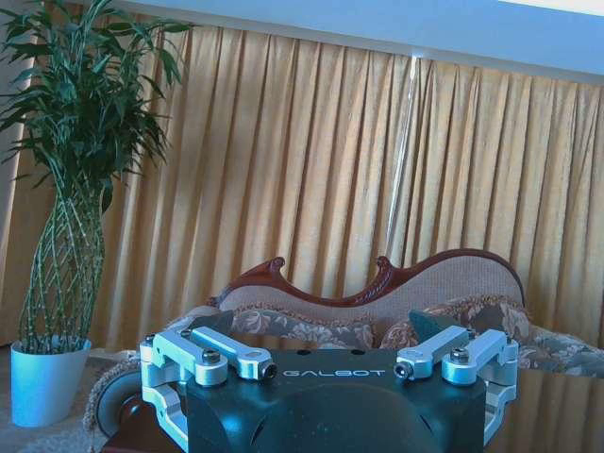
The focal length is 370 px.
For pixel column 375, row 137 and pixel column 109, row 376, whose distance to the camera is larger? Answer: Pixel column 375, row 137, I'd say.
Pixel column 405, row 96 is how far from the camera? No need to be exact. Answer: About 2.5 meters.
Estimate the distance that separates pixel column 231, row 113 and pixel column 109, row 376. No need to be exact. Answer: ~1.9 meters
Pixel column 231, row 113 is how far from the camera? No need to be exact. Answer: About 2.5 meters from the camera.
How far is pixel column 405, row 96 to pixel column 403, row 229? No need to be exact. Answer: I'd say 0.9 meters.
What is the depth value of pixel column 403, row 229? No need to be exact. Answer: About 2.5 meters.
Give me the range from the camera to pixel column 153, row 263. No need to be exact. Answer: Looks like 2.5 meters.
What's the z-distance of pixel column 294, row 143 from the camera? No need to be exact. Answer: 2.5 meters from the camera.
